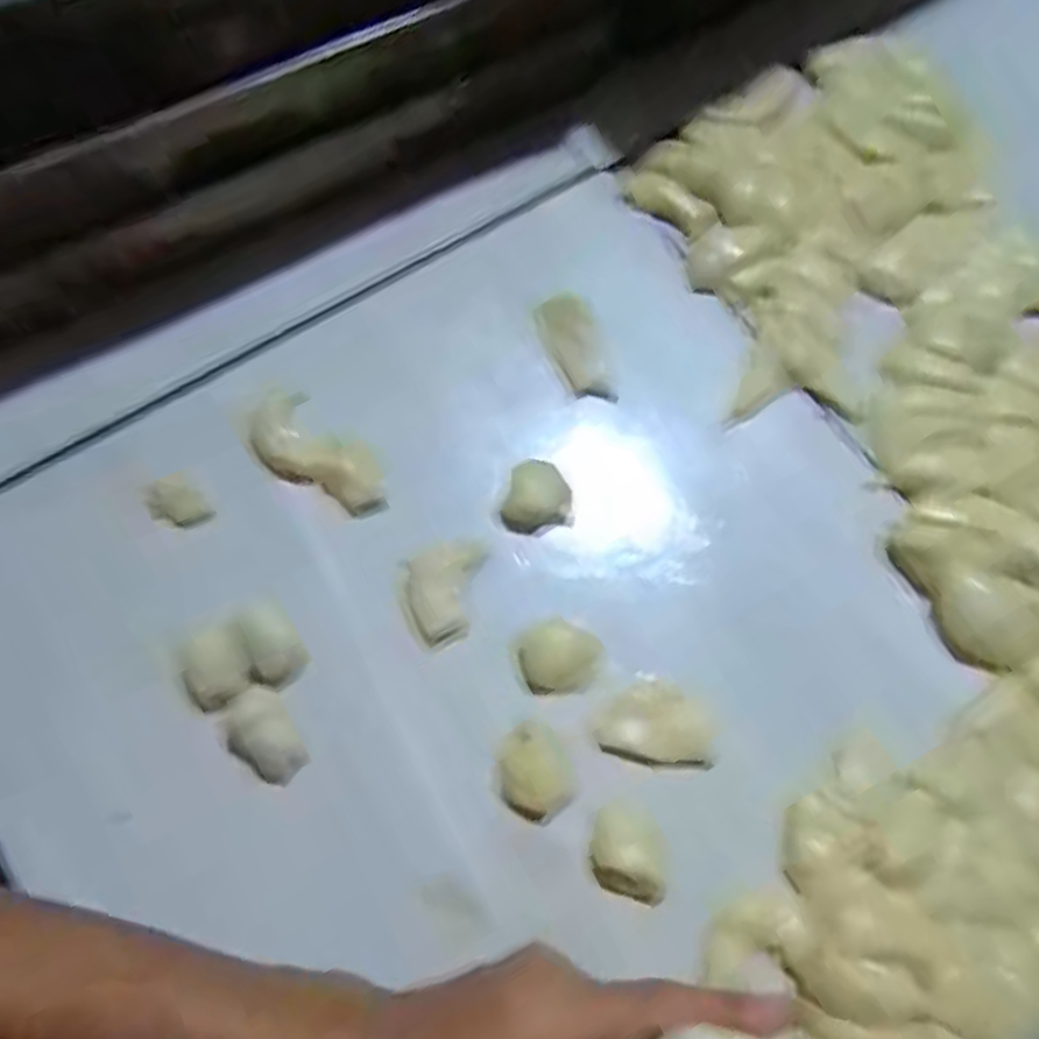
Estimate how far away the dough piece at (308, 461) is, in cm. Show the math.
Endpoints: (252, 409), (383, 506)
Actual size ≈ 9.2 cm
Size in pixels = √((383 - 252)² + (506 - 409)²) = 163 px
Focal length ≈ 810 px
Depth = focal length · actual size / size in pixels = 810 · 9.2 / 163 = 45.7 cm
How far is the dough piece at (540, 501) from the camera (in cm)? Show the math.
Endpoints: (532, 459), (532, 534)
Actual size ≈ 4.2 cm
Size in pixels = 534 - 459 = 75 px
Depth = focal length · actual size / size in pixels = 810 · 4.2 / 75 = 45.4 cm
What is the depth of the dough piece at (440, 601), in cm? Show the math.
Endpoints: (444, 543), (444, 644)
Actual size ≈ 5.5 cm
Size in pixels = 644 - 543 = 101 px
Depth = focal length · actual size / size in pixels = 810 · 5.5 / 101 = 44.1 cm
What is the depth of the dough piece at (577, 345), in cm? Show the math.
Endpoints: (557, 293), (597, 396)
Actual size ≈ 6.6 cm
Size in pixels = √((597 - 557)² + (396 - 293)²) = 110 px
Depth = focal length · actual size / size in pixels = 810 · 6.6 / 110 = 48.6 cm
